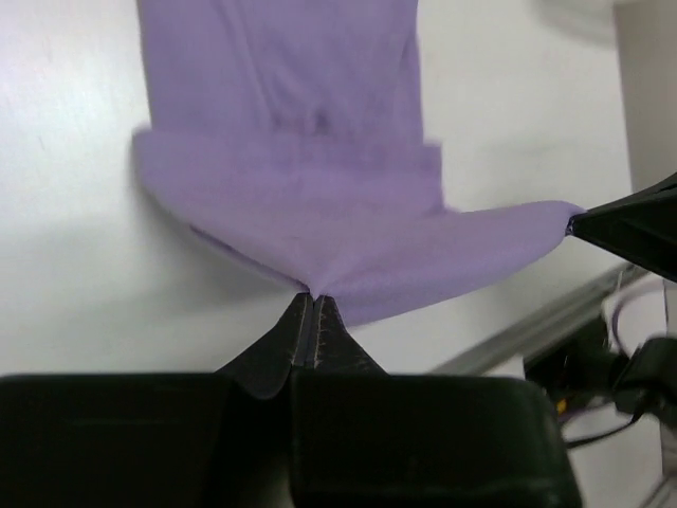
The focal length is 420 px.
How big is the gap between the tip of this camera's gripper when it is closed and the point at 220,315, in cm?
16.5

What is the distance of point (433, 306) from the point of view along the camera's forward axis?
0.410 metres

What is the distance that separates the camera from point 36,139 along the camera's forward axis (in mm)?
236

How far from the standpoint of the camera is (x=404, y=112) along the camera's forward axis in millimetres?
384

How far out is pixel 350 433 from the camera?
3.1 cm

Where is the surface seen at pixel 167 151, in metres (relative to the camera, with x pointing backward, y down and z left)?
(-0.271, -0.069, 0.107)

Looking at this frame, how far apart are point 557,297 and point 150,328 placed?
0.485 metres

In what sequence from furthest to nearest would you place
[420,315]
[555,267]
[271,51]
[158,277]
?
[555,267], [420,315], [271,51], [158,277]

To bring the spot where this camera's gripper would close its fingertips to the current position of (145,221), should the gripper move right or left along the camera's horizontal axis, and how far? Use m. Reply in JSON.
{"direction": "left", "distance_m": 0.114}

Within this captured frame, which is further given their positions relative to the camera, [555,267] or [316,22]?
[555,267]

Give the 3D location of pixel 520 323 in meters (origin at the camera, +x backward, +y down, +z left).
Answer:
(-0.489, 0.077, -0.225)

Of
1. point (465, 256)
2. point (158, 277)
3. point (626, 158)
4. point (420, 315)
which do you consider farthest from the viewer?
point (626, 158)

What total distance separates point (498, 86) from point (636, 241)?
0.775 ft

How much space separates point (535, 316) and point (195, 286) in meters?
0.411

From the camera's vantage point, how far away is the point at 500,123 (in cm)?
45.8

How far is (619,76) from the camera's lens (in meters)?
0.600

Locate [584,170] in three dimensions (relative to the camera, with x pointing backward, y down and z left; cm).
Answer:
(-55.5, -11.7, -34.3)

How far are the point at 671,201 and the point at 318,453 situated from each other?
1.185ft

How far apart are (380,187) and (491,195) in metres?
0.157

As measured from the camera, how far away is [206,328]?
0.290 meters

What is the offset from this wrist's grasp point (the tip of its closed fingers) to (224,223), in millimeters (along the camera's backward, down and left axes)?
(-125, -39, 65)

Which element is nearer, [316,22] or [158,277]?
[158,277]

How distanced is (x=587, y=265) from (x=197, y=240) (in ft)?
1.726

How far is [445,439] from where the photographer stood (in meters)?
0.030

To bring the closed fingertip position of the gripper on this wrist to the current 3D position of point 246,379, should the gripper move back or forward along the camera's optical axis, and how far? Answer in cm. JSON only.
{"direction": "back", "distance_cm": 7.5}

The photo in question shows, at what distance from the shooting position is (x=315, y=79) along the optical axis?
1.093 feet

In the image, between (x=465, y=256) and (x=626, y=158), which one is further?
(x=626, y=158)
